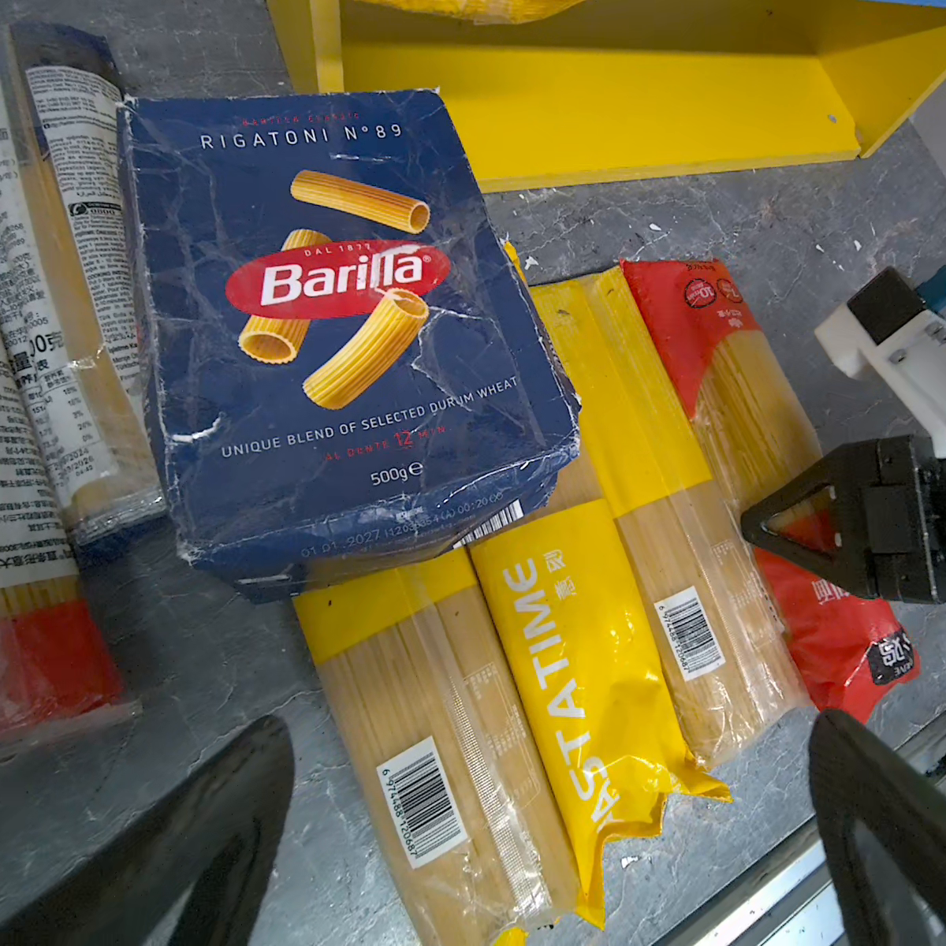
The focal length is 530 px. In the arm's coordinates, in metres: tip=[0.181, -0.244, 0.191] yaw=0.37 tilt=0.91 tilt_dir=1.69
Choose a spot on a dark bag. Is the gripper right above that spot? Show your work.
Dark bag: at (59, 286)
Going straight down, the gripper lands at: (442, 721)
Gap right in the picture ≈ -0.179 m
Gap up in the picture ≈ 0.165 m
Picture right, in the arm's axes = (cos(yaw), sin(yaw)) = (cos(0.37), sin(0.37)) = (0.932, 0.362)
Picture up, in the arm's axes = (-sin(yaw), cos(yaw)) = (-0.362, 0.932)
Move = gap right × picture right + gap up × picture up = -0.179 × (0.932, 0.362) + 0.165 × (-0.362, 0.932) = (-0.227, 0.089) m
Target = tip + move = (0.181, -0.244) + (-0.227, 0.089) = (-0.046, -0.155) m
Distance to move = √((-0.227)² + 0.089²) = 0.244 m
Lined up (within 0.02 m)? 0.244 ≥ 0.02, so no
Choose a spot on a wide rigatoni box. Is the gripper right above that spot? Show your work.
Wide rigatoni box: at (337, 328)
Going straight down, the gripper lands at: (442, 721)
Gap right in the picture ≈ -0.059 m
Gap up in the picture ≈ 0.136 m
Picture right, in the arm's axes = (cos(yaw), sin(yaw)) = (cos(0.37), sin(0.37)) = (0.932, 0.362)
Picture up, in the arm's axes = (-sin(yaw), cos(yaw)) = (-0.362, 0.932)
Move = gap right × picture right + gap up × picture up = -0.059 × (0.932, 0.362) + 0.136 × (-0.362, 0.932) = (-0.104, 0.105) m
Target = tip + move = (0.181, -0.244) + (-0.104, 0.105) = (0.077, -0.139) m
Distance to move = √((-0.104)² + 0.105²) = 0.148 m
Lined up (within 0.02 m)? 0.148 ≥ 0.02, so no
